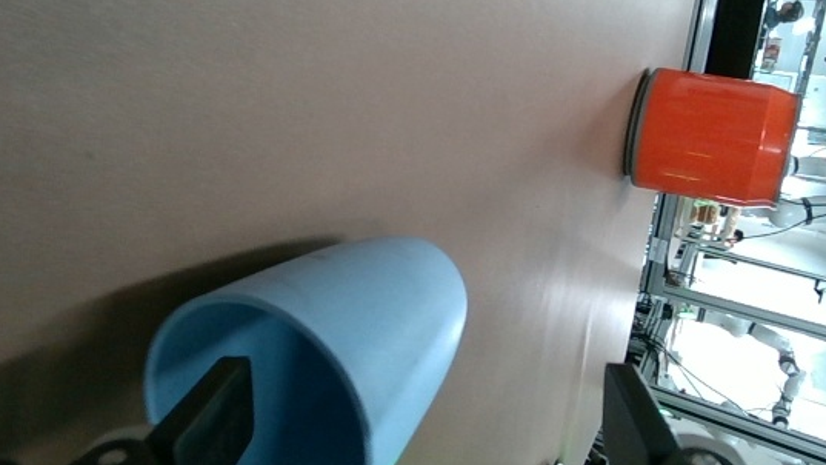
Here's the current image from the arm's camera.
Input: remaining TCP advance to the cup at [386, 317]? (Unit: centimeters) Digits only.
Output: 1.8
Input: To line the hand up with the cup at [386, 317], how far left or right, and how far up or down? (Unit: centimeters) Digits only. Positive means right and down.
Output: [-1.4, -1.6]
